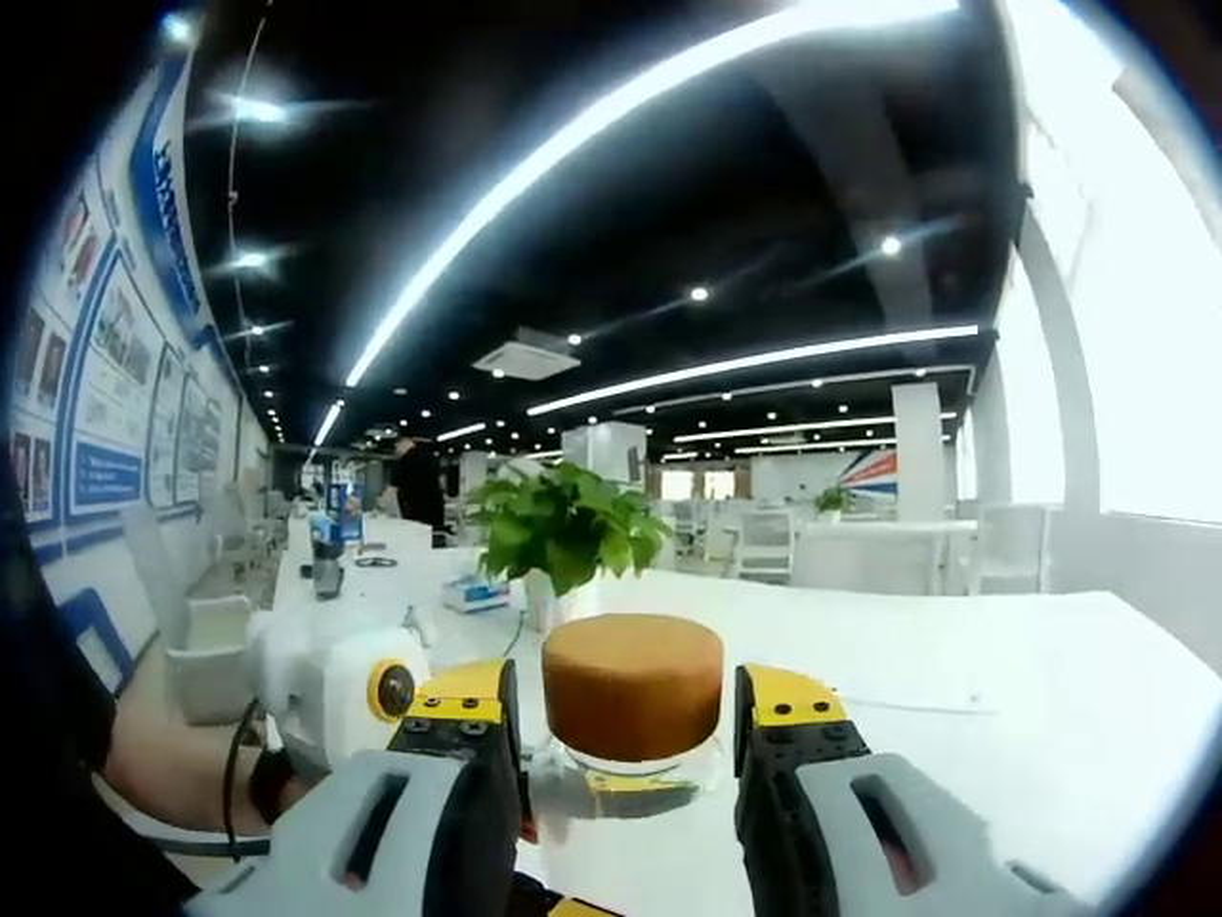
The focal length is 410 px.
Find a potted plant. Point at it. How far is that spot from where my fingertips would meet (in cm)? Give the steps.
Where the fingertips would meet: at (662, 636), depth ≈ 12.8 cm
Potted plant: at (564, 526), depth ≈ 64.1 cm
Ahead = object depth − fingertip depth = 64.1 − 12.8 = 51.3 cm
Right of the fingertips ≈ -11.4 cm
Down from the fingertips ≈ 3.3 cm
Distance = √(ahead² + right² + down²) = √(51.3² + (-11.4)² + 3.3²) = 52.7 cm
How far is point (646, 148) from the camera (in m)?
1.71
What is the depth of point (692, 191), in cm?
205.6
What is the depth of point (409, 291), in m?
2.67
